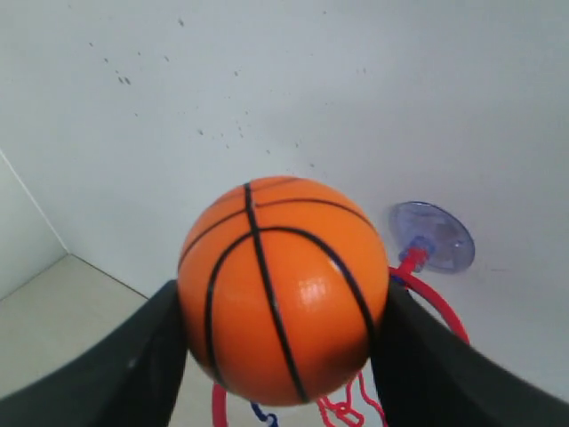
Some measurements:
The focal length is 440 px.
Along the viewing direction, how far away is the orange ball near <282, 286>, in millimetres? 91 mm
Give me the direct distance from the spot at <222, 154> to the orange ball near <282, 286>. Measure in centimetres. 20.0 cm
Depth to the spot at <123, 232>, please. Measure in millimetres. 525 mm
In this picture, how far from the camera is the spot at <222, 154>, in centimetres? 28.2 cm
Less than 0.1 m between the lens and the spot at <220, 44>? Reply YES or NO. NO
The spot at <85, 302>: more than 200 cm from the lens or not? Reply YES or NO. NO
